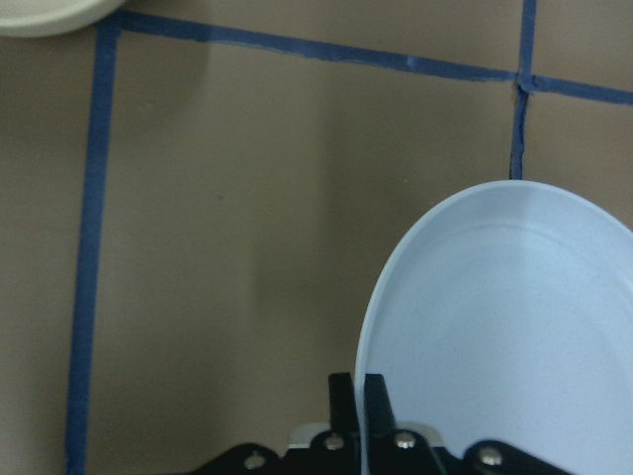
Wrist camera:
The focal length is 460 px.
is the camera less than 0.3 metres away from the surface at (551, 358)
True or false?
true
Depth estimate for the surface at (86, 304), please.
The camera is 0.235 metres from the surface at (86, 304).
What's the distance from my viewpoint to the surface at (148, 29)?
Close to 0.239 metres.
Which is nearer to us in this shot, the surface at (541, 58) or the surface at (287, 452)?
The surface at (287, 452) is nearer the lens.
Report the depth value at the surface at (527, 42).
About 0.294 metres.
What's the distance to the surface at (533, 54) from the camera position?
The surface at (533, 54) sits about 0.296 metres away.
How distant is the surface at (527, 42) from the surface at (148, 29)?
About 0.230 metres, straight-line.
Length of the straight line joining the surface at (551, 358) and the surface at (287, 452)?
Estimated: 0.138 metres.
